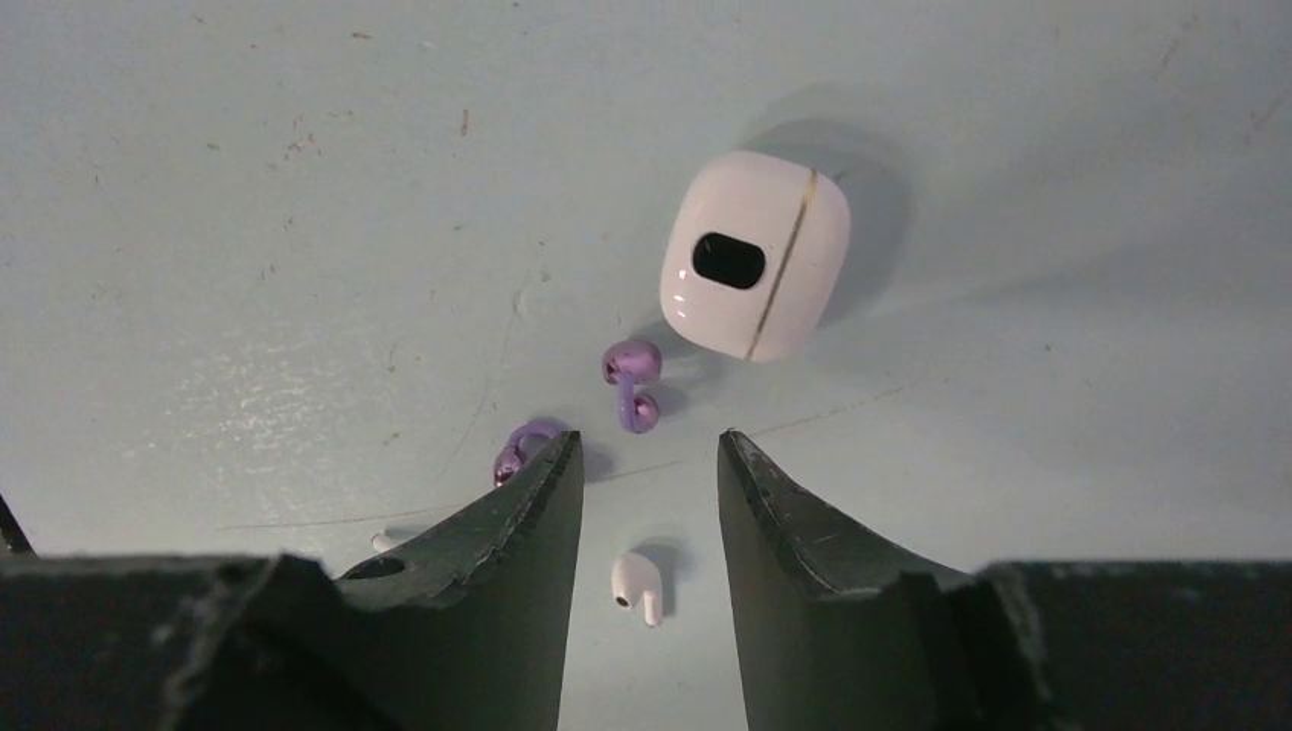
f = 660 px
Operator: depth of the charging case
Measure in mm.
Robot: Around 165mm.
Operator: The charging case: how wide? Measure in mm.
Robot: Around 44mm.
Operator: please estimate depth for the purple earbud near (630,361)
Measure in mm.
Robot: Around 195mm.
